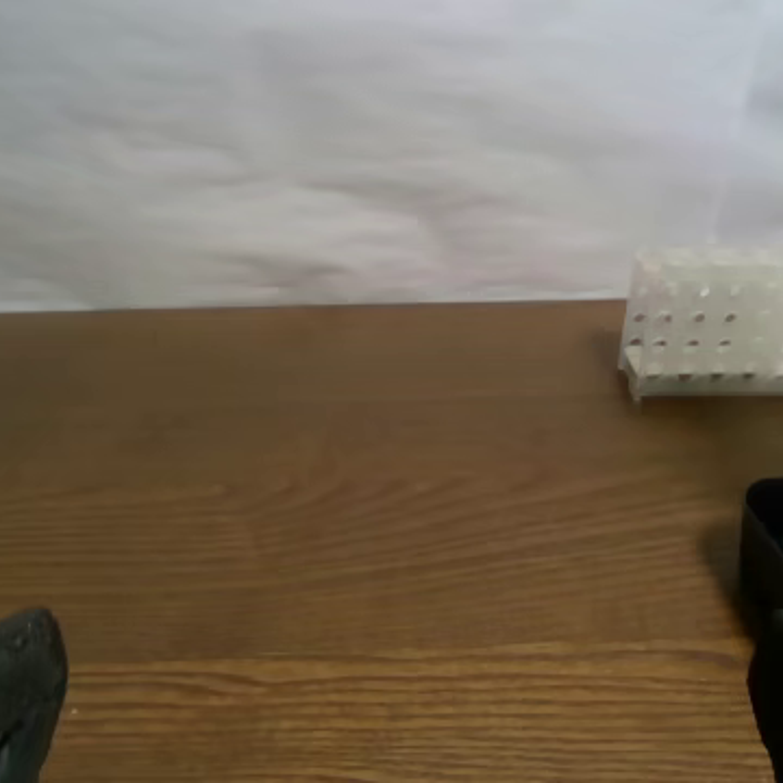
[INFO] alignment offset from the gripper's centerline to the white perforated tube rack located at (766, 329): 0.228 m right and 0.092 m down
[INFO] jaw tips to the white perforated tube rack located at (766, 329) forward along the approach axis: 0.368 m
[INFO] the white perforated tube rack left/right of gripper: right
